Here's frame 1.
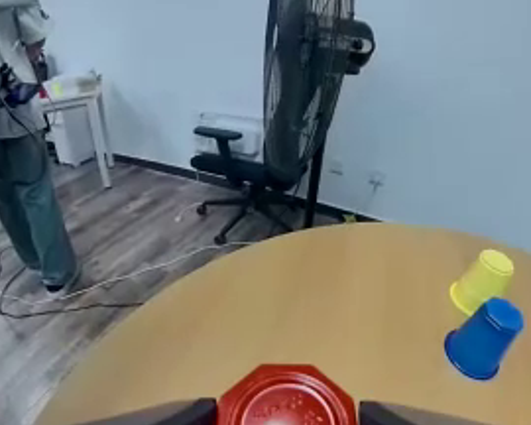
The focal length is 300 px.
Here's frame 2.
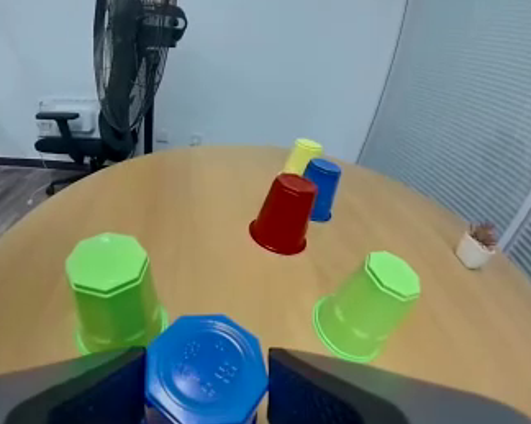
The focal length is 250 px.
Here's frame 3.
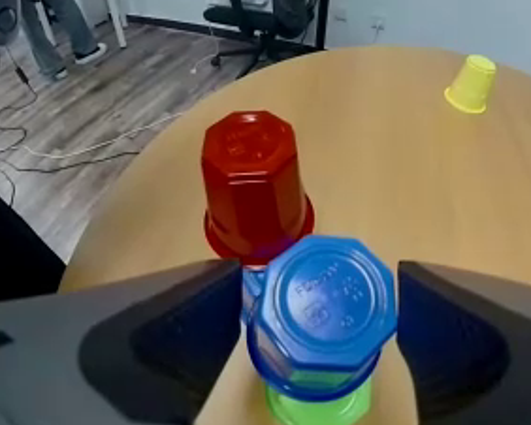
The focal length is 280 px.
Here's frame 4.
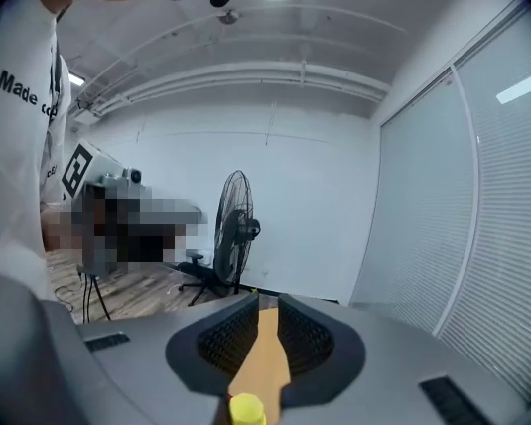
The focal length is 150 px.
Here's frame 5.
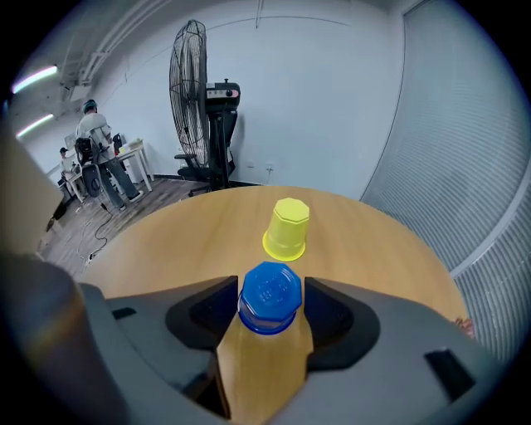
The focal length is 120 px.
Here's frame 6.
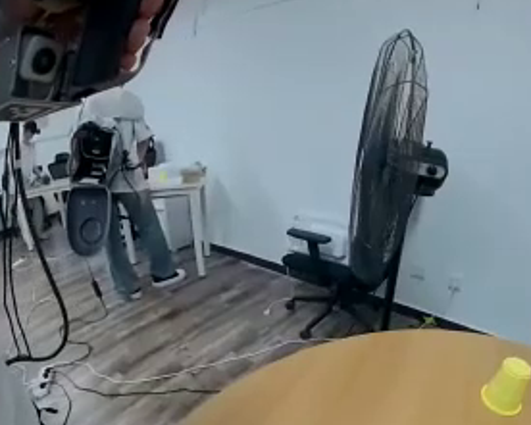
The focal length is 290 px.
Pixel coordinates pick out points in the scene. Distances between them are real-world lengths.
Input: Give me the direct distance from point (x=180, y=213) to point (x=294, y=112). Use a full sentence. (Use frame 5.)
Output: The Euclidean distance from point (x=180, y=213) to point (x=294, y=112) measures 4.6 feet.
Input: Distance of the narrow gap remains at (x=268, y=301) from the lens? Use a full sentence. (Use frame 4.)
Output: The range from the camera to the narrow gap remains at (x=268, y=301) is 6.0 feet.
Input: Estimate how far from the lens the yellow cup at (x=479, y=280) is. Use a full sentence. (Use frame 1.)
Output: From where the picture was taken, the yellow cup at (x=479, y=280) is about 1.1 feet away.
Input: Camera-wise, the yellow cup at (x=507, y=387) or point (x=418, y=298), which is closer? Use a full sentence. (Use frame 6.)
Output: Out of the yellow cup at (x=507, y=387) and point (x=418, y=298), closest to the camera is the yellow cup at (x=507, y=387).
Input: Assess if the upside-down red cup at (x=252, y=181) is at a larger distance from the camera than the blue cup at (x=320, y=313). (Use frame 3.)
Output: yep
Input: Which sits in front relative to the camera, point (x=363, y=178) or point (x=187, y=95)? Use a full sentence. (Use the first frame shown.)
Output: Weighing point (x=363, y=178) against point (x=187, y=95) for camera distance, the nearer is point (x=363, y=178).
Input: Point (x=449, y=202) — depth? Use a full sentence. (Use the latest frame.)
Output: Looking through the camera, point (x=449, y=202) is about 5.0 feet away.
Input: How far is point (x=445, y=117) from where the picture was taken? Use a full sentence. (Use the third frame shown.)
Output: Point (x=445, y=117) lies at roughly 1.2 feet from the camera.
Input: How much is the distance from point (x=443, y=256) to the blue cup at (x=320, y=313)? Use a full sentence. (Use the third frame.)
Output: Between point (x=443, y=256) and the blue cup at (x=320, y=313), the distance is 0.7 feet.
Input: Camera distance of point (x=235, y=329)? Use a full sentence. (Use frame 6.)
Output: Point (x=235, y=329) sits 6.0 feet from the camera.
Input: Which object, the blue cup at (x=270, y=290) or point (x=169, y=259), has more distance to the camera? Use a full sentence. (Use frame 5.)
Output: Of the pair the blue cup at (x=270, y=290) and point (x=169, y=259), the one farther out is point (x=169, y=259).
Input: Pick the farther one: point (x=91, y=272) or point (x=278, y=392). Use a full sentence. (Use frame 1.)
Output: Between point (x=91, y=272) and point (x=278, y=392), the greater distance from the camera belongs to point (x=91, y=272).
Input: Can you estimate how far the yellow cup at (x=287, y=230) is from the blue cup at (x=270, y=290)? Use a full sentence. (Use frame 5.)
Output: In the real scene, the blue cup at (x=270, y=290) and the yellow cup at (x=287, y=230) are separated by 0.3 feet, point to point.
